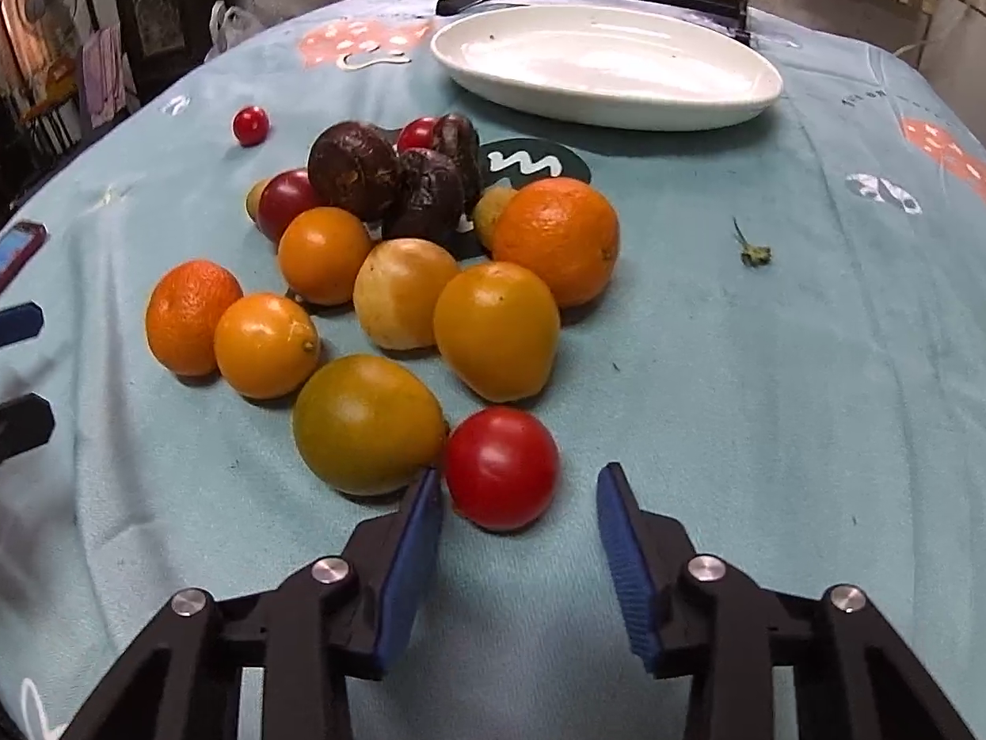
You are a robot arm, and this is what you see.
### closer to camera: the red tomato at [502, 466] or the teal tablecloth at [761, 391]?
The red tomato

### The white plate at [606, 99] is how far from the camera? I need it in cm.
22.0cm

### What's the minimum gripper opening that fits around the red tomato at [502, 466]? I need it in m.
0.030m

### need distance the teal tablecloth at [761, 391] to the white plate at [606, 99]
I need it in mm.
163mm

